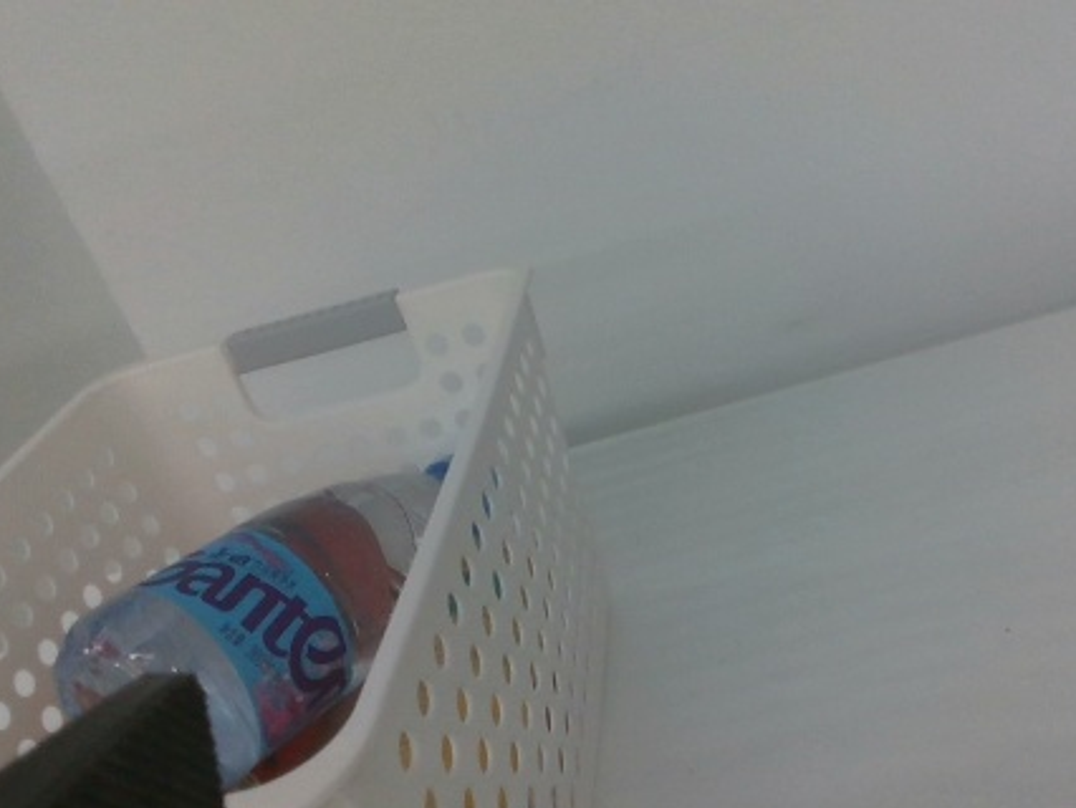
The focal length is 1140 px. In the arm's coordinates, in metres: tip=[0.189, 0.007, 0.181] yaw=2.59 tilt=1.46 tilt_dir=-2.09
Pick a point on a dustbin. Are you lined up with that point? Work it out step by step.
Dustbin: pixel (493, 635)
Spot straight below the gripper: below the picture
Offset right in the picture ≈ -0.062 m
Offset up in the picture ≈ 0.149 m
Picture right, in the arm's axes = (cos(yaw), sin(yaw)) = (cos(2.59), sin(2.59)) = (-0.852, 0.524)
Picture up, in the arm's axes = (-sin(yaw), cos(yaw)) = (-0.524, -0.852)
Move = offset right * picture right + offset up * picture up = -0.062 * (-0.852, 0.524) + 0.149 * (-0.524, -0.852) = (-0.025, -0.159) m
Target = tip + move = (0.189, 0.007) + (-0.025, -0.159) = (0.164, -0.152) m
Length of the move = sqrt((-0.025)^2 + (-0.159)^2) = 0.161 m
Lined up (within 0.02 m)? 0.161 >= 0.02, so no
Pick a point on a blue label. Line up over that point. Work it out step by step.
Blue label: pixel (251, 635)
Spot straight below the gripper: below the picture
Offset right in the picture ≈ -0.139 m
Offset up in the picture ≈ 0.178 m
Picture right, in the arm's axes = (cos(yaw), sin(yaw)) = (cos(2.59), sin(2.59)) = (-0.852, 0.524)
Picture up, in the arm's axes = (-sin(yaw), cos(yaw)) = (-0.524, -0.852)
Move = offset right * picture right + offset up * picture up = -0.139 * (-0.852, 0.524) + 0.178 * (-0.524, -0.852) = (0.025, -0.224) m
Target = tip + move = (0.189, 0.007) + (0.025, -0.224) = (0.214, -0.217) m
Length of the move = sqrt(0.025^2 + (-0.224)^2) = 0.225 m
Already lined up (within 0.02 m)? 0.225 >= 0.02, so no
